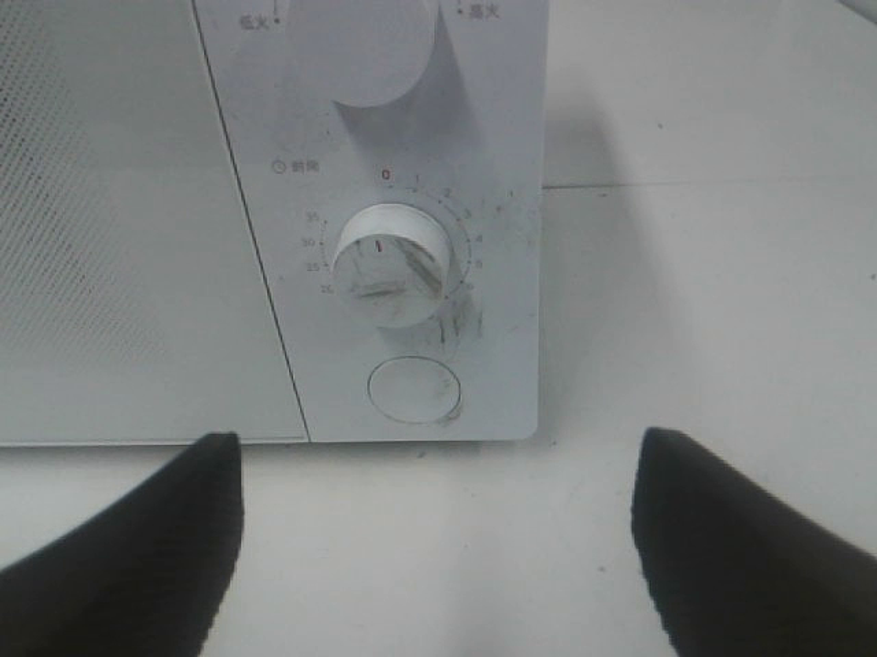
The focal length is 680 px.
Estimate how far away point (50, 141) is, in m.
0.209
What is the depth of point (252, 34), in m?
0.185
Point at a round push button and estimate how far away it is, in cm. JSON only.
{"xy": [415, 390], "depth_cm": 26.2}
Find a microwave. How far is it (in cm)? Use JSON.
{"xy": [269, 201], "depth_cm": 21.6}
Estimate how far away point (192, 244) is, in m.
0.228
